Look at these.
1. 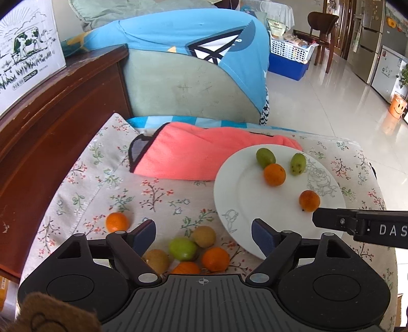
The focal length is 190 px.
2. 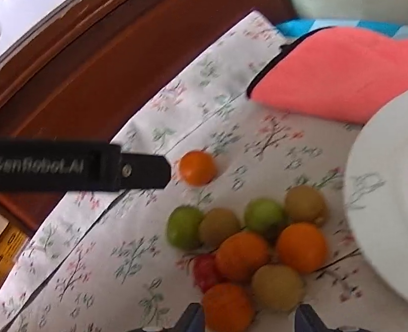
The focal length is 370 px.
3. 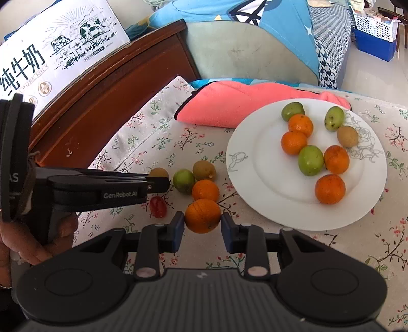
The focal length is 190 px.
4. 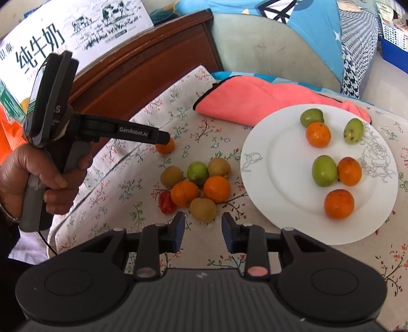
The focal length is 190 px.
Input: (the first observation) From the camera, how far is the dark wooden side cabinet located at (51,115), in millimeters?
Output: 207
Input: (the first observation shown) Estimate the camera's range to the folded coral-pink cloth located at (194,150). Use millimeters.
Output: 297
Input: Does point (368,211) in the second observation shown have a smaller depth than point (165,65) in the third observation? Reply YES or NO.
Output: YES.
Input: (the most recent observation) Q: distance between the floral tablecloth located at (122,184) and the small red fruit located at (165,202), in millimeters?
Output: 118
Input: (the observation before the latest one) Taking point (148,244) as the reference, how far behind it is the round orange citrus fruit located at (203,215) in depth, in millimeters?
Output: 62
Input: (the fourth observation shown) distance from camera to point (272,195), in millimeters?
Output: 188
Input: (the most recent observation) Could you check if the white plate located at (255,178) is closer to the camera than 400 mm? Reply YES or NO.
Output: YES.
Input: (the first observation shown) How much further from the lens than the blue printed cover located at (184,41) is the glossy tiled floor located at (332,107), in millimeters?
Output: 841
